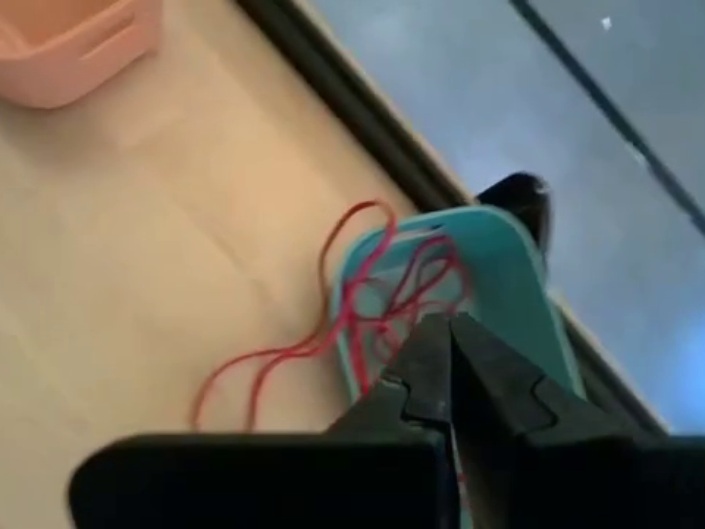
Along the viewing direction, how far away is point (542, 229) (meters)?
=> 0.276 m
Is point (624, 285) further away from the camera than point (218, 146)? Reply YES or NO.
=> YES
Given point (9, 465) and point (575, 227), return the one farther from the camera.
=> Point (575, 227)
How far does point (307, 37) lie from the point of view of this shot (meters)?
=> 0.281 m
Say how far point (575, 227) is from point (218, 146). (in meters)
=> 1.311 m
